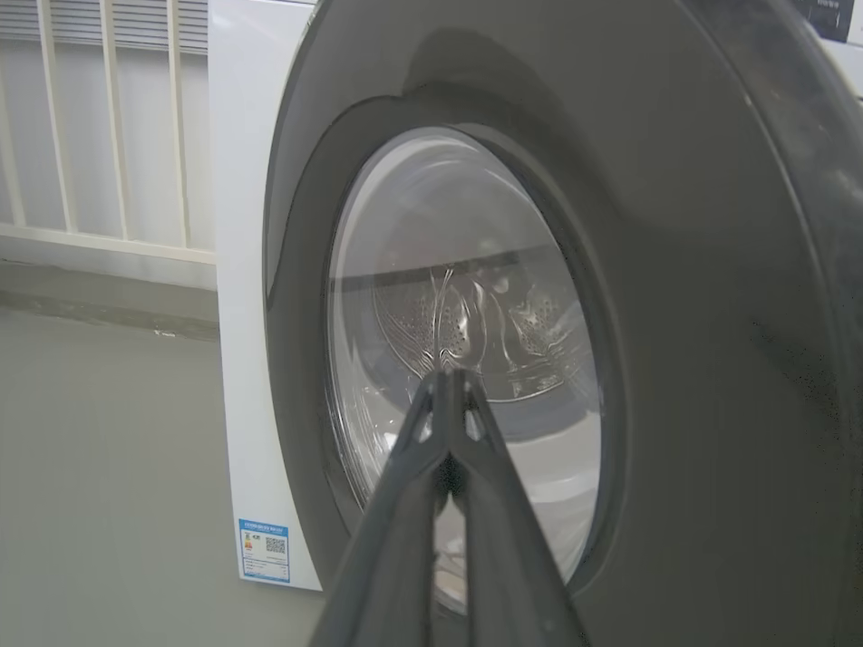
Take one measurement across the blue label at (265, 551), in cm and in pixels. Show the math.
Real size ≈ 7.0 cm
Endpoints: (238, 551), (290, 551)
Apparent size = 290 − 238 = 52 px
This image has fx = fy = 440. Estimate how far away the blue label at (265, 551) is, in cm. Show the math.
Distance = focal length × real size ÷ apparent size = 440 × 7.0 ÷ 52 = 59.2 cm
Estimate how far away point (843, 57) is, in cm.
35.9
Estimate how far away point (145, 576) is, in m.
0.595
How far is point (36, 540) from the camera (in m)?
0.611
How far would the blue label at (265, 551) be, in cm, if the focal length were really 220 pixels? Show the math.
Distance = focal length × real size ÷ apparent size = 220 × 7.0 ÷ 52 = 29.6 cm
